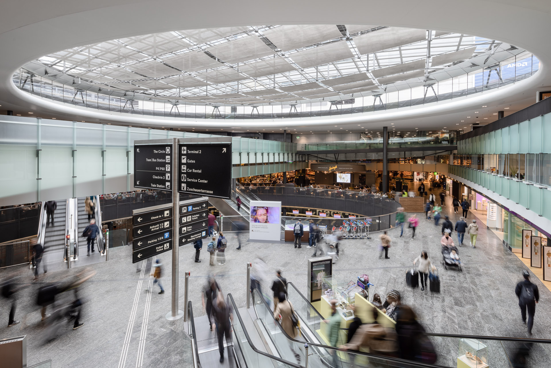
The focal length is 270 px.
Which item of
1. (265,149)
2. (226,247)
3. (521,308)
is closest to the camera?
(521,308)

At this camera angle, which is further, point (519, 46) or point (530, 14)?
point (519, 46)

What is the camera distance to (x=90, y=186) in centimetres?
1106

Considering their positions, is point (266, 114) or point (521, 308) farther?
point (266, 114)

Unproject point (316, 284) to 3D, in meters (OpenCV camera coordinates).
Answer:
(1.21, 2.94, 7.91)

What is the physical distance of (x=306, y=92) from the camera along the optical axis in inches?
853

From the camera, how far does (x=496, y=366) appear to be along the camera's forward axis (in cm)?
461

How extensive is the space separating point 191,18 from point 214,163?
327cm

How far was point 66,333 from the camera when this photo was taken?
6328 millimetres

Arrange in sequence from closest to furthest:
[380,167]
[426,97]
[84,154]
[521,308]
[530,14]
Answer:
[530,14] < [521,308] < [84,154] < [426,97] < [380,167]

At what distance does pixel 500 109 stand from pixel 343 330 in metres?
20.0

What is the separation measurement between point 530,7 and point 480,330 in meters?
6.95

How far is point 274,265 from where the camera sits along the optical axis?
1097 centimetres

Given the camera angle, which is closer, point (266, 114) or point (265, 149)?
point (265, 149)

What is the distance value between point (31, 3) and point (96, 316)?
276 inches

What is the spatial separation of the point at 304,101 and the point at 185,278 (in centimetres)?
2689

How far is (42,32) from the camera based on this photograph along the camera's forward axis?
6379mm

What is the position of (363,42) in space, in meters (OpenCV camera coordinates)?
(3.73, -6.01, 11.48)

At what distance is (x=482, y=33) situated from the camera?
20.4 feet

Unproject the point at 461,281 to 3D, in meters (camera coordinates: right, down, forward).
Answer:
(6.39, 3.35, 9.30)

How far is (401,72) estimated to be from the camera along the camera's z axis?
15344 mm

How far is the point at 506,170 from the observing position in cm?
1270

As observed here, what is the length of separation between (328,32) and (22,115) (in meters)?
25.1
